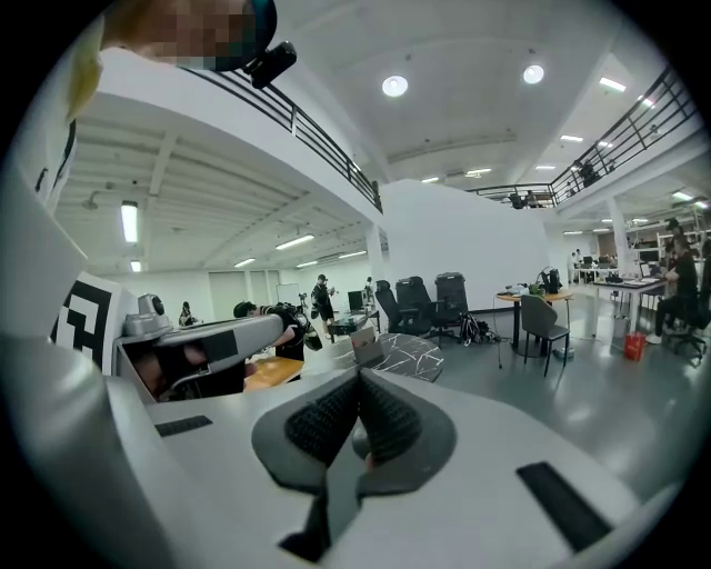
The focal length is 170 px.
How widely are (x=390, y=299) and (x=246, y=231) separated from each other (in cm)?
352.7

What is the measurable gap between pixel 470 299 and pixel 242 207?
16.920 ft

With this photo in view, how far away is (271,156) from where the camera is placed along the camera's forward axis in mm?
1290

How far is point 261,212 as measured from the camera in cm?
283.6

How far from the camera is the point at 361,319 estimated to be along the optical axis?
9.389 ft

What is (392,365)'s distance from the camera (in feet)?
2.822

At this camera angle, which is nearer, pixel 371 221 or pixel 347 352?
pixel 347 352

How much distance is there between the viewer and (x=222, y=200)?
207.2cm

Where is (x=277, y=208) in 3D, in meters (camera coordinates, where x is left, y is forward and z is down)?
(1.542, 2.831, -1.482)

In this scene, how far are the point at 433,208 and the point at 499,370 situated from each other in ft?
12.160

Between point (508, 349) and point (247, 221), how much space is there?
519.3 cm

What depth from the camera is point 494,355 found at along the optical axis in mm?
1867

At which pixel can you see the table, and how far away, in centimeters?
(410, 356), 93.2 centimeters

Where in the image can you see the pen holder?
(364, 346)

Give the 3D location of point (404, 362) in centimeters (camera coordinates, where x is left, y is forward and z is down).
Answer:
(-25.4, 86.3, 42.0)

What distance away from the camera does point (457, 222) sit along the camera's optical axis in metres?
3.561

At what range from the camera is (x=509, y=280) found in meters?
3.219

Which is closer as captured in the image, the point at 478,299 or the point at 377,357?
the point at 377,357
